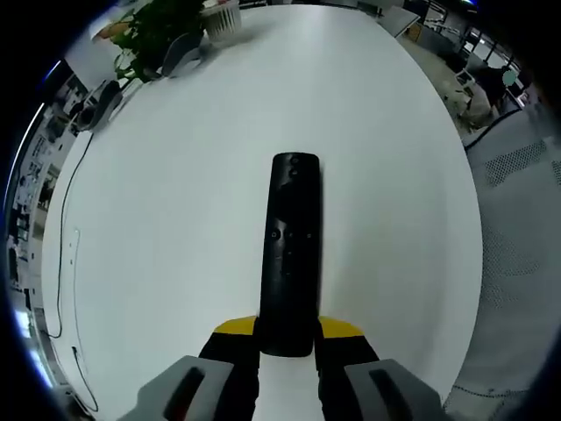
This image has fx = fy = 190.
Tell me the distance between the camera and the remote at pixel x=290, y=250. From the lens, the remote at pixel x=290, y=250 is about 11.4 cm away.
Tell me the distance between the camera and the table at pixel x=158, y=228. From the lens, the table at pixel x=158, y=228 is about 14.5 cm away.
Tell me the distance between the camera and the surface at x=359, y=113. From the lens, the surface at x=359, y=113 is about 16.4 cm away.
Tell me the distance between the camera and the surface at x=190, y=270. From the lens, the surface at x=190, y=270 is about 13.4 cm away.
Tell me the distance between the camera and the surface at x=183, y=122. From the lens, the surface at x=183, y=122 is about 17.7 cm away.
Tell me the distance between the camera and the surface at x=302, y=100. From the lens, the surface at x=302, y=100 is about 17.2 cm away.
Work out how far the surface at x=178, y=171 is from the camera's viewpoint. Looking through the camera, the surface at x=178, y=171 is about 15.8 cm away.
